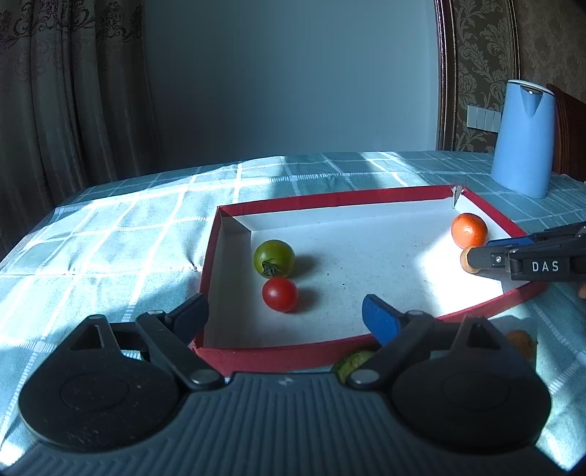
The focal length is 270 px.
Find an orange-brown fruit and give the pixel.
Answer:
[522, 342]

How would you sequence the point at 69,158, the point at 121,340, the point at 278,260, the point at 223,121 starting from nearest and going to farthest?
the point at 121,340 → the point at 278,260 → the point at 69,158 → the point at 223,121

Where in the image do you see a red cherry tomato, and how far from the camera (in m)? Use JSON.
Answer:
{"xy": [279, 294], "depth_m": 0.190}

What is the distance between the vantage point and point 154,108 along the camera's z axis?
1058mm

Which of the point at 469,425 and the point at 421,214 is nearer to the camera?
the point at 469,425

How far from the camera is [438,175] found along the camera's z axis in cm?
45.3

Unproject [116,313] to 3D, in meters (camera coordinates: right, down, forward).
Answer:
(-0.147, 0.071, 0.197)

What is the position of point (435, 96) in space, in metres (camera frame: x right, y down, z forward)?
(0.576, -0.521, 0.842)

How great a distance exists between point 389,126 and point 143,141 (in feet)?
3.512

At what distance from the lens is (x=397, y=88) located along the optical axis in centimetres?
90.0

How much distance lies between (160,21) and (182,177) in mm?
961

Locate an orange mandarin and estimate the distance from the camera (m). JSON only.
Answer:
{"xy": [468, 230], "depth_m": 0.236}

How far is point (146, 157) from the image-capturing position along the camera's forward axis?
1.115m

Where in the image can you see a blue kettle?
(522, 138)

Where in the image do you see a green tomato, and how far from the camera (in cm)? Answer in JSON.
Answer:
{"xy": [274, 258], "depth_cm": 21.5}

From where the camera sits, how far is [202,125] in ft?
3.568

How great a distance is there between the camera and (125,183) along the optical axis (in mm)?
522

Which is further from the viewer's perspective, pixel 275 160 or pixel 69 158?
pixel 69 158

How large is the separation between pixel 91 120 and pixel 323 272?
0.927m

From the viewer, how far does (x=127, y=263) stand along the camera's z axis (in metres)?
0.260

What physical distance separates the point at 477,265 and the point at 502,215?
12.1cm

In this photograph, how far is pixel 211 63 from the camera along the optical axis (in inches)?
37.32

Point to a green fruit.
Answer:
(353, 361)
